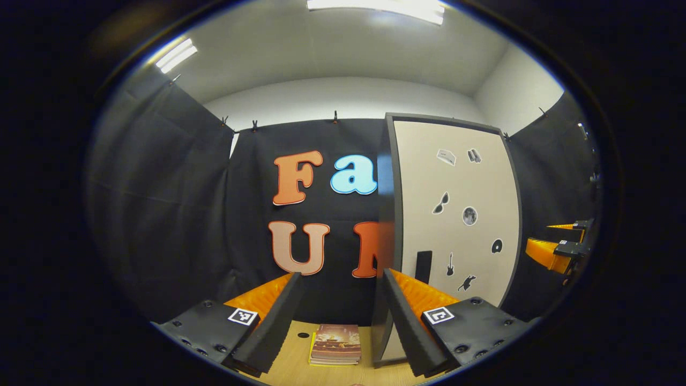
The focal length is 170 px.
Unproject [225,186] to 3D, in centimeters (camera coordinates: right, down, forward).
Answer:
(-69.2, -6.2, 84.5)

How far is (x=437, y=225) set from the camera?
30.5cm

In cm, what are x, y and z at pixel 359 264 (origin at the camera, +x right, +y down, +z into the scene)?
(8.1, 35.8, 72.2)

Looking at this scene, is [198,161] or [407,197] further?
[198,161]

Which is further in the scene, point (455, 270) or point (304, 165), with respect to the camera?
point (304, 165)

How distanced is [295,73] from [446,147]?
2176mm

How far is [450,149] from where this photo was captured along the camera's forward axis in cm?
33.1

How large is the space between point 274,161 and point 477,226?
39.17 inches

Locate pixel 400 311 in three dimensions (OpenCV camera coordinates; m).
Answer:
(0.036, 0.082, 0.079)

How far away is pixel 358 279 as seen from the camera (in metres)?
0.717

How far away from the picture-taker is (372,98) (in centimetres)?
157.6

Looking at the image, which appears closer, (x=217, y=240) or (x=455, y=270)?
(x=455, y=270)

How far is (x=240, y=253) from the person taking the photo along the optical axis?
0.778 metres

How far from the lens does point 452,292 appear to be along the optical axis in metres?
0.262

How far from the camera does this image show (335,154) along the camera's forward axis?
36.66 inches

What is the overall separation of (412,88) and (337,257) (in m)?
2.158

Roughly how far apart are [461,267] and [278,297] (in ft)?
1.192

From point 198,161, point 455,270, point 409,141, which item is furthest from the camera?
point 198,161

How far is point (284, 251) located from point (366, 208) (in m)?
0.477

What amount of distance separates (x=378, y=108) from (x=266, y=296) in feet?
6.222

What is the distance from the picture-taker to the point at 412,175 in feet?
1.108

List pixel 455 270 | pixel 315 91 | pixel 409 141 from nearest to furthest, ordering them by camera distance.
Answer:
1. pixel 455 270
2. pixel 409 141
3. pixel 315 91

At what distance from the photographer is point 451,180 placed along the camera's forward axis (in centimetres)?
31.8
